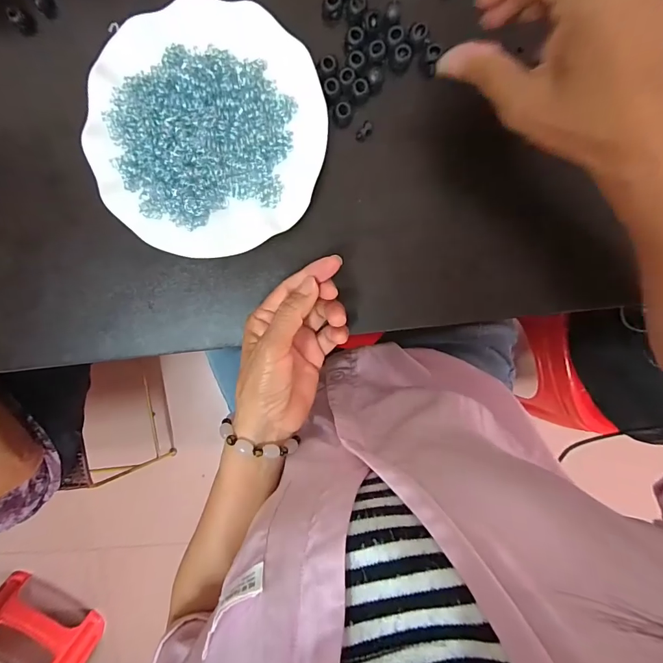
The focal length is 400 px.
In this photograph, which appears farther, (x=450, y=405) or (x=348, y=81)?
(x=450, y=405)

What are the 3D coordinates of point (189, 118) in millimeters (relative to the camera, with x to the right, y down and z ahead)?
(-112, -165, 297)

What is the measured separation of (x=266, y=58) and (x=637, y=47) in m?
0.228

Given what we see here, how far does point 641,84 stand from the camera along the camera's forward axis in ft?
0.760

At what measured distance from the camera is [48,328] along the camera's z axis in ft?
1.094

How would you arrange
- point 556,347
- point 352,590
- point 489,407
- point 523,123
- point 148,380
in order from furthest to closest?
point 148,380 → point 556,347 → point 489,407 → point 523,123 → point 352,590

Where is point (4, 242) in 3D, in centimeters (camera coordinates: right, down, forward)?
(-29.2, -7.9, 32.1)

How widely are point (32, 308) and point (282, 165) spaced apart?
0.259 meters

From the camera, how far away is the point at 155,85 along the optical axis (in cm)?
29.4

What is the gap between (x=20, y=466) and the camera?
481 mm

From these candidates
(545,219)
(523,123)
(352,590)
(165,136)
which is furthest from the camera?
(545,219)

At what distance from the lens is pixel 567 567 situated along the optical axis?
0.212 meters

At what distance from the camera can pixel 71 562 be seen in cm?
109.6

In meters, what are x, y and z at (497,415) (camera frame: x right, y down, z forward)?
(0.154, 0.081, 0.411)

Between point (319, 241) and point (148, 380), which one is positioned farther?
point (148, 380)

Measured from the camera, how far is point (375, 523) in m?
0.223

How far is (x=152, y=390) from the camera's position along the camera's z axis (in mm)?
1000

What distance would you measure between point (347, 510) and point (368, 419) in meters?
0.111

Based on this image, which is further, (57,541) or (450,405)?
(57,541)

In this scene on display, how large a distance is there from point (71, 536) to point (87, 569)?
117 mm

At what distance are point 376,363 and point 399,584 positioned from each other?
0.251 metres

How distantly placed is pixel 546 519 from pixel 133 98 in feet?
1.308

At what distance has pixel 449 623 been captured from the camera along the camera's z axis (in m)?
0.194
